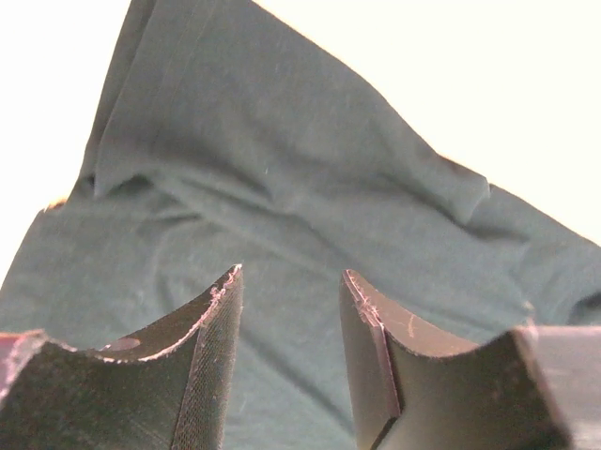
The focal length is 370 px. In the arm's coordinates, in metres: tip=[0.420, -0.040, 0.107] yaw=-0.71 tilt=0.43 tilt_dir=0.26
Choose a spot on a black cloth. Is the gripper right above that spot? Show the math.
Black cloth: at (240, 147)
Going straight down, the gripper lands at: (256, 184)
Gap right in the picture: about -0.007 m
Gap up in the picture: about 0.024 m
Picture right, in the arm's axes = (cos(yaw), sin(yaw)) = (cos(-0.71), sin(-0.71)) = (0.758, -0.652)
Picture up, in the arm's axes = (-sin(yaw), cos(yaw)) = (0.652, 0.758)
Move = gap right * picture right + gap up * picture up = -0.007 * (0.758, -0.652) + 0.024 * (0.652, 0.758) = (0.010, 0.023) m
New position = tip + move = (0.420, -0.040) + (0.010, 0.023) = (0.430, -0.017) m
Distance to move = sqrt(0.010^2 + 0.023^2) = 0.025 m
Lined up (within 0.02 m)? 0.025 >= 0.02, so no
